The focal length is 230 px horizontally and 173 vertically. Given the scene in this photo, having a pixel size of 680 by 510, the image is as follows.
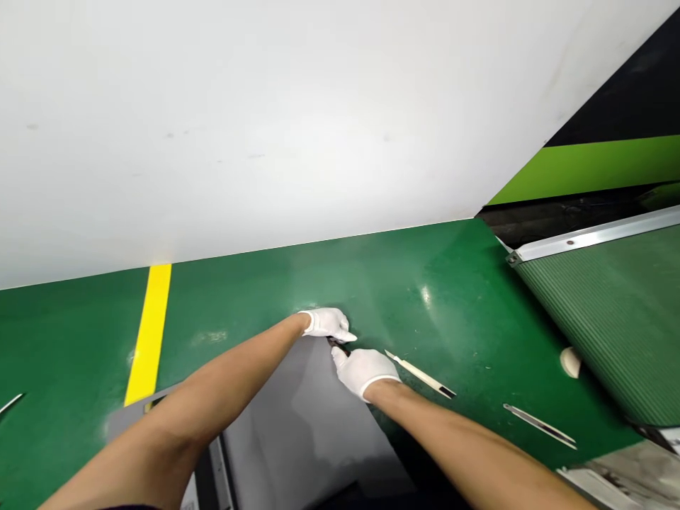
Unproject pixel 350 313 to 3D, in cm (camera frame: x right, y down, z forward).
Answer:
(3.0, 19.2, 55.9)

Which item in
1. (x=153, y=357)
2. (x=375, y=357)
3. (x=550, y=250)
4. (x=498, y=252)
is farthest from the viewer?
(x=498, y=252)

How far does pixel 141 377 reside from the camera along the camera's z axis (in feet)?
1.718

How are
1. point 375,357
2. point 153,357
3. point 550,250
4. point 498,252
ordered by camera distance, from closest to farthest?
1. point 375,357
2. point 550,250
3. point 153,357
4. point 498,252

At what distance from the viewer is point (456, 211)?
24.95 inches

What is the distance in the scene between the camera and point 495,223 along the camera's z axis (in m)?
1.512

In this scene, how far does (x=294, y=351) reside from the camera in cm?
47.2

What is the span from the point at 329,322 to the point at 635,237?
716 millimetres

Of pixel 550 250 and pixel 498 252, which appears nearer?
pixel 550 250

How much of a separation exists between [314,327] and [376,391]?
0.550ft

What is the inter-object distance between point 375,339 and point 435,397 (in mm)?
180

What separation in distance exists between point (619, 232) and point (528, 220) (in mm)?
1478

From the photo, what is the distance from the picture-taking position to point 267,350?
1.091 ft

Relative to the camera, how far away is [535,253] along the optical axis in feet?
1.560

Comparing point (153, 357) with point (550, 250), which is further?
point (153, 357)

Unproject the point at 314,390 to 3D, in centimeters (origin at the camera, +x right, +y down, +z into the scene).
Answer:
(-4.4, 32.9, 41.6)

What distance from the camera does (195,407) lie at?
236 mm

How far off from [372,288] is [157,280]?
1.834 feet

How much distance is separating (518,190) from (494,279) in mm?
597

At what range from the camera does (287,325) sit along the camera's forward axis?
39.0 centimetres

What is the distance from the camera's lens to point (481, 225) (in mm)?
676

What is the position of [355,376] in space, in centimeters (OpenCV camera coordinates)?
(2.8, 26.7, 37.0)
